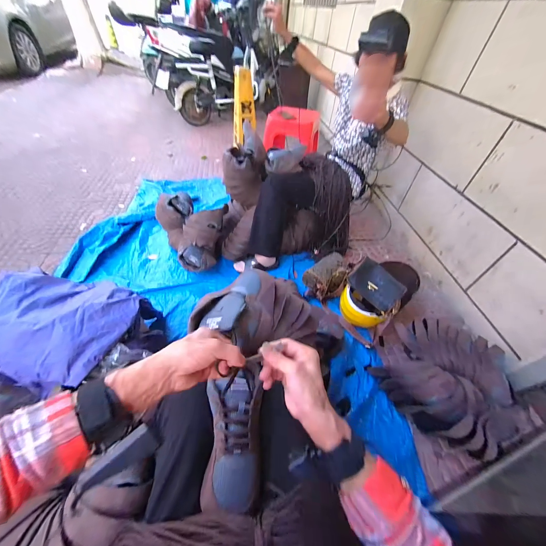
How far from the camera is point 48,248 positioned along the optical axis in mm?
1323

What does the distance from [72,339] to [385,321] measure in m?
1.045

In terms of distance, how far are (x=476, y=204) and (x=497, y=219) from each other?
0.384 ft

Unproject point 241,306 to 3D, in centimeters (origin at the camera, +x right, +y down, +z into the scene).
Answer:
(-6.3, 6.5, 48.2)

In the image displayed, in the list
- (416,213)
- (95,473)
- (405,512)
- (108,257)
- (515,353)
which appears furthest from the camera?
(416,213)

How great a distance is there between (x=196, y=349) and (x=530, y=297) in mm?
1216

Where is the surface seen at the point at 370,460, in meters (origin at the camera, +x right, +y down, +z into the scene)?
(0.119, 0.228, 0.298)

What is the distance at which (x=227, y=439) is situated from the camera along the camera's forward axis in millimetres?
395

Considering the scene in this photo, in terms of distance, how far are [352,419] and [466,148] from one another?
1.241 m

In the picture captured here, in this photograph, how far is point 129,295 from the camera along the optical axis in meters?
0.741

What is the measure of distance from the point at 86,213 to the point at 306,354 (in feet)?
6.118

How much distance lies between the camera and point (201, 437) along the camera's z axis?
1.398 feet

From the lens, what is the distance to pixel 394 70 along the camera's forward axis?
0.937 metres

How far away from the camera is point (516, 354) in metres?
0.948

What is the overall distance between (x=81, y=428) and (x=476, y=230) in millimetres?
1412

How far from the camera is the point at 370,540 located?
0.276 metres

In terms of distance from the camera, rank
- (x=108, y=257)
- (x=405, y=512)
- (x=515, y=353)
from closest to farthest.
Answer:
1. (x=405, y=512)
2. (x=515, y=353)
3. (x=108, y=257)

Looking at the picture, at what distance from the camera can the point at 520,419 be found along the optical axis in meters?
0.918

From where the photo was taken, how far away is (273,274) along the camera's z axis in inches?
49.50

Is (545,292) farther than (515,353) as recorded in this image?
No

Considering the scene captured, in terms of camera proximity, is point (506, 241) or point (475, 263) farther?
point (475, 263)

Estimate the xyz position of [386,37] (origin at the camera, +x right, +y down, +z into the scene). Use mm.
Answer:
(372, -770, 797)

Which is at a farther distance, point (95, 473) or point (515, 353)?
point (515, 353)
